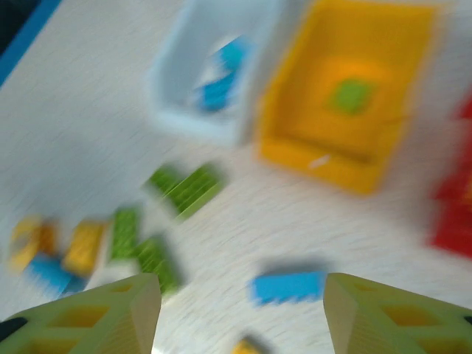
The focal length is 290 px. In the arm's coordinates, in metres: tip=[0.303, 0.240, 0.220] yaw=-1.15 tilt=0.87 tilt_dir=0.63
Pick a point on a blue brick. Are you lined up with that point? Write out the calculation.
Blue brick: pixel (302, 287)
Where the gripper would land if it went straight down: (290, 292)
Error right in the image ≈ 0.011 m
Error up in the image ≈ 0.005 m
Image right, in the arm's axes = (cos(yaw), sin(yaw)) = (cos(-1.15), sin(-1.15)) = (0.408, -0.913)
Image up, in the arm's axes = (-sin(yaw), cos(yaw)) = (0.913, 0.408)
Move = error right × image right + error up × image up = 0.011 × (0.408, -0.913) + 0.005 × (0.913, 0.408) = (0.009, -0.008) m
Goal = tip + move = (0.303, 0.240) + (0.009, -0.008) = (0.312, 0.232) m
Length of the move = √(0.009² + (-0.008)²) = 0.012 m
Lined up (within 0.02 m)? 0.012 < 0.02, so yes
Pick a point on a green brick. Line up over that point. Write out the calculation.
Green brick: pixel (127, 220)
Where the gripper would land if it went straight down: (290, 292)
Error right in the image ≈ -0.188 m
Error up in the image ≈ 0.083 m
Image right, in the arm's axes = (cos(yaw), sin(yaw)) = (cos(-1.15), sin(-1.15)) = (0.408, -0.913)
Image up, in the arm's axes = (-sin(yaw), cos(yaw)) = (0.913, 0.408)
Move = error right × image right + error up × image up = -0.188 × (0.408, -0.913) + 0.083 × (0.913, 0.408) = (-0.001, 0.206) m
Goal = tip + move = (0.303, 0.240) + (-0.001, 0.206) = (0.302, 0.446) m
Length of the move = √((-0.001)² + 0.206²) = 0.206 m
Lined up before the move (within 0.02 m)? 0.206 ≥ 0.02, so no
